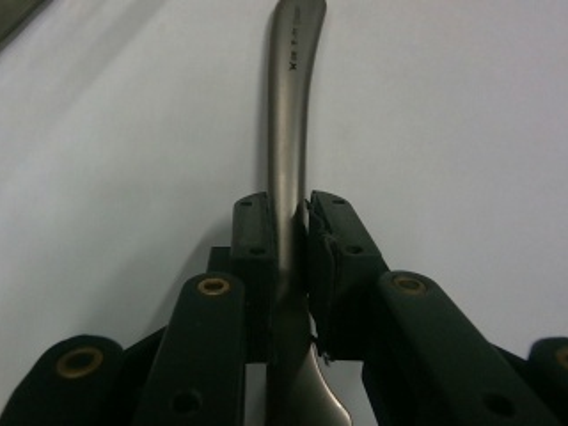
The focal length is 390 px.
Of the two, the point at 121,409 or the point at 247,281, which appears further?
the point at 247,281

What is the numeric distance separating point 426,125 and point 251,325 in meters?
0.10

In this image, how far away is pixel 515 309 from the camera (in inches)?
4.65

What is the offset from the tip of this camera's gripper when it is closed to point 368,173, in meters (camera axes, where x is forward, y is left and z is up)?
(0.013, -0.027, 0.021)

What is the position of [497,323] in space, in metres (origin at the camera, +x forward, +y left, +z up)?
(0.116, -0.062, -0.032)

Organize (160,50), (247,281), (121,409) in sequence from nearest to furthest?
(121,409) < (247,281) < (160,50)

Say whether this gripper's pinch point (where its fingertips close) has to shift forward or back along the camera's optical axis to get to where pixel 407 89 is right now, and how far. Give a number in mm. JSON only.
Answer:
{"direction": "forward", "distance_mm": 25}

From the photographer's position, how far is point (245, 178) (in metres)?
0.12

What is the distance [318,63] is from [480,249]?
0.08m

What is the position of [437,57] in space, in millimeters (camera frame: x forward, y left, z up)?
(144, -55, 56)

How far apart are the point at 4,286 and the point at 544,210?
16.6cm

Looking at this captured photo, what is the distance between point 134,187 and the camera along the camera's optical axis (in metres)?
0.12

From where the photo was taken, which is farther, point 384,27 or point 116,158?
point 384,27

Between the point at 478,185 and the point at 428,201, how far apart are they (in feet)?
0.06

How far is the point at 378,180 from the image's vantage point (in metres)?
0.13

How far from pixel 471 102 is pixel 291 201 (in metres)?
0.08

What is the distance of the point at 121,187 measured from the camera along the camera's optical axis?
0.12 meters

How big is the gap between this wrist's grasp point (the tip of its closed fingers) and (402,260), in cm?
3.6

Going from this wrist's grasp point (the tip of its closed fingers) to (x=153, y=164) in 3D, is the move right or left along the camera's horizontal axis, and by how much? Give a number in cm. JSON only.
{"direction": "left", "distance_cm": 4.2}

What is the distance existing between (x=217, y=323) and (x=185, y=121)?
0.08m

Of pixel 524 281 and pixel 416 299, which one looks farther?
pixel 524 281

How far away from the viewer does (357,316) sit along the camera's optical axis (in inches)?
3.03

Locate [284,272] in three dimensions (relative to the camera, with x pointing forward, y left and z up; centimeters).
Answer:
(9.4, 0.0, -1.4)

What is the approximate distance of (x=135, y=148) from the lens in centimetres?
12.2

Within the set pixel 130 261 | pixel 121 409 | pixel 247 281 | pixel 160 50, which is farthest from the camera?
pixel 160 50

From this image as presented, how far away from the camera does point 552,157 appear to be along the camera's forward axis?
5.34 inches

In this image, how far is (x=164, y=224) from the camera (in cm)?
11.5
